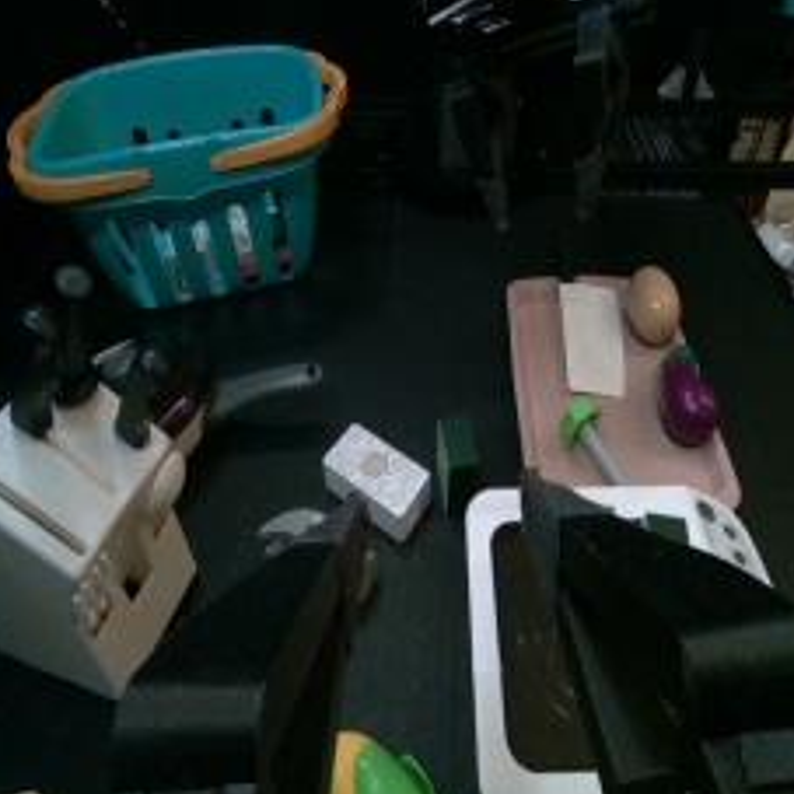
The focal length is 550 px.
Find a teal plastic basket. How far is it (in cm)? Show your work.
Position in the image: (190, 176)
Endpoints: (57, 202), (324, 148)
Apparent size = sqrt((324 - 57)^2 + (202 - 148)^2) = 272 px
Physical size ≈ 20.5 cm
Depth = focal length * physical size / apparent size = 550 * 20.5 / 272 = 41.5 cm
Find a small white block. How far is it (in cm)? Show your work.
Position in the image: (393, 487)
Endpoints: (332, 452), (423, 512)
Apparent size = sqrt((423 - 332)^2 + (512 - 452)^2) = 109 px
Physical size ≈ 7.0 cm
Depth = focal length * physical size / apparent size = 550 * 7.0 / 109 = 35.3 cm
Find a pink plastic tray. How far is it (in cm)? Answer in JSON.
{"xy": [631, 428], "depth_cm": 40.7}
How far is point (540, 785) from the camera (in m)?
0.243
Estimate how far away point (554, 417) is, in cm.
41.5
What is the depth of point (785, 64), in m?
0.753
